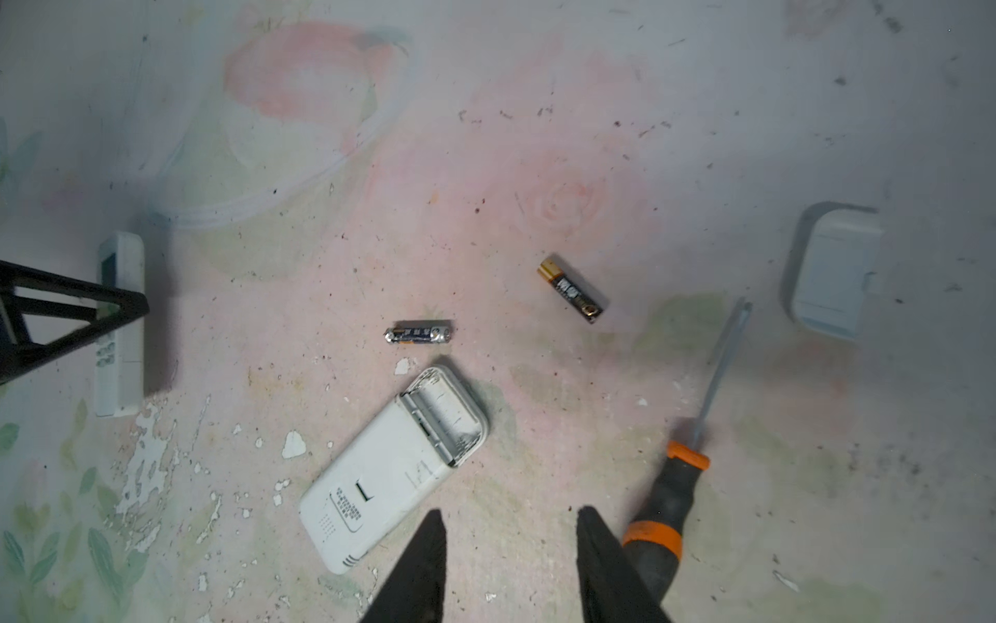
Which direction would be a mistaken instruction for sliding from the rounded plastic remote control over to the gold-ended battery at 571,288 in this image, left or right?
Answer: left
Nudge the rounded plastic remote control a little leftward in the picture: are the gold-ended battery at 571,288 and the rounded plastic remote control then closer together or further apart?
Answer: further apart
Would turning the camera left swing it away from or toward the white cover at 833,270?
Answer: away from
